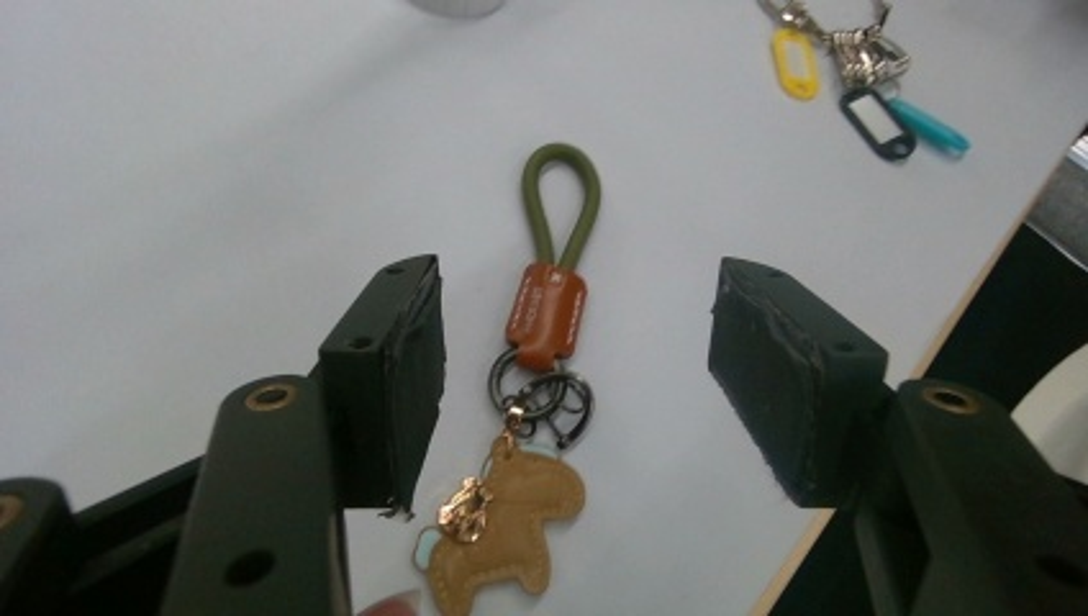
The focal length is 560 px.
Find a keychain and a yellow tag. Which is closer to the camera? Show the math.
Keychain: at (486, 545), depth ≈ 17.5 cm
Yellow tag: at (791, 44), depth ≈ 30.3 cm
Comparison: 17.5 < 30.3
Answer: keychain
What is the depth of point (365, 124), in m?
0.24
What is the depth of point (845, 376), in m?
0.08
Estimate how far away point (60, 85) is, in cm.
22.1
